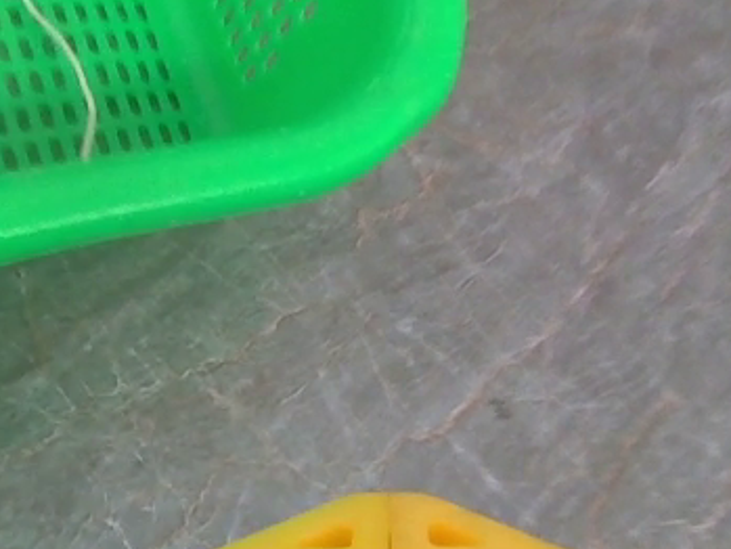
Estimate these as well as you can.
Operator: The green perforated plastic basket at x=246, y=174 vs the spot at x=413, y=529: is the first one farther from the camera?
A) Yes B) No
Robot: A
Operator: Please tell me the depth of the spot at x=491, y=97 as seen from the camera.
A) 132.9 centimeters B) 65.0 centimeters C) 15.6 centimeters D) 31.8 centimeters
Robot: D
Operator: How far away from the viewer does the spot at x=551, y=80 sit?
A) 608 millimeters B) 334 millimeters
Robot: B
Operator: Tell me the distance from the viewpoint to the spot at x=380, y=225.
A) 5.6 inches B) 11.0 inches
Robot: B
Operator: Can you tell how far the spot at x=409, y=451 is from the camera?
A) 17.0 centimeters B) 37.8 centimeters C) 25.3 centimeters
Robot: C
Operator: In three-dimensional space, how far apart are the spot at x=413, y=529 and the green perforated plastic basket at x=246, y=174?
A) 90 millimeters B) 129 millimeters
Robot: A
